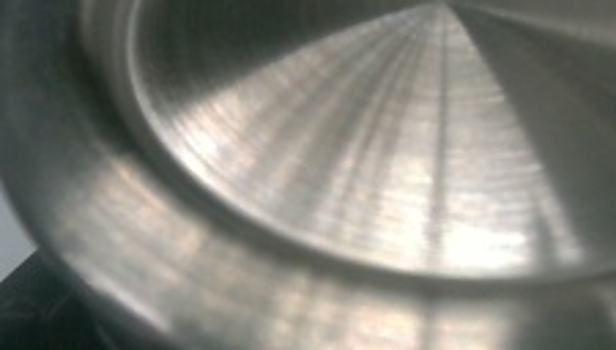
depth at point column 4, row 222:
23.1 centimetres
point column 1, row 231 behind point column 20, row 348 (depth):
15.3 centimetres
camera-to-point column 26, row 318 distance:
7.5 centimetres
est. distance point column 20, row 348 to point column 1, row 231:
17.2 centimetres
